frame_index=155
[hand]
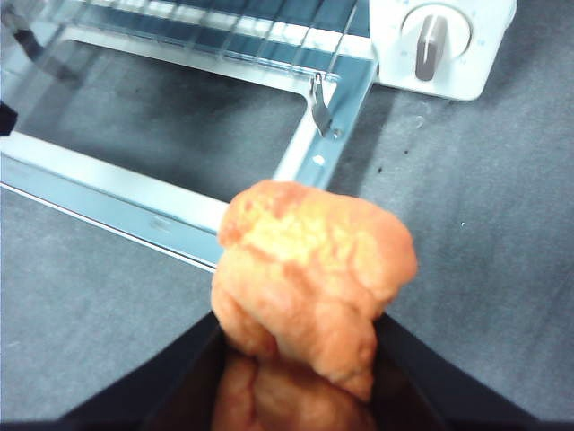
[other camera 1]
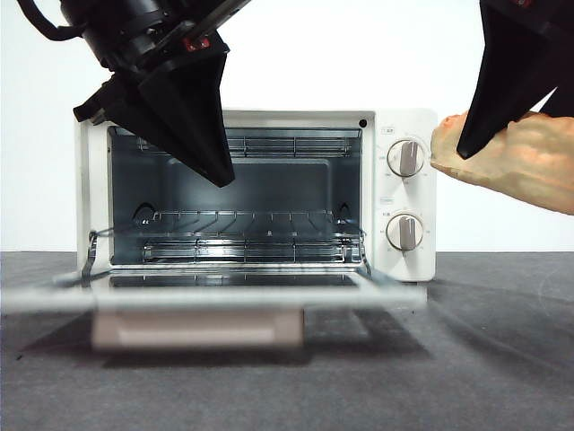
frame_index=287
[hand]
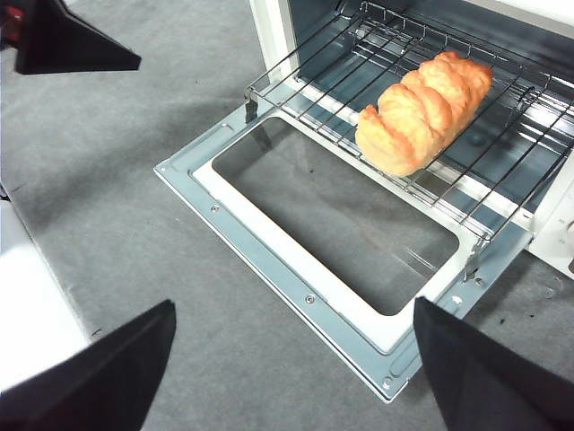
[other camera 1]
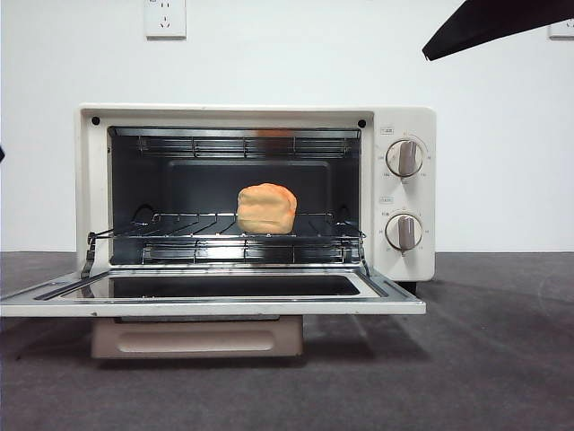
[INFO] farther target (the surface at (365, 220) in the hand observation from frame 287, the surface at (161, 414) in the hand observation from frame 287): the surface at (365, 220) in the hand observation from frame 287
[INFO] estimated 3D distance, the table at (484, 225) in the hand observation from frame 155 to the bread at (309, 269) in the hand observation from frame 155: 20 centimeters
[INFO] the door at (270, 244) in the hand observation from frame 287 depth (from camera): 33 centimeters
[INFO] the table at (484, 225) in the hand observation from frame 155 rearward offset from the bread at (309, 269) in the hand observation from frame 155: 16 centimeters
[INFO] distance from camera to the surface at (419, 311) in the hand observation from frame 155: 24 centimeters
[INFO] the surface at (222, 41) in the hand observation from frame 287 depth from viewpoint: 56 centimeters
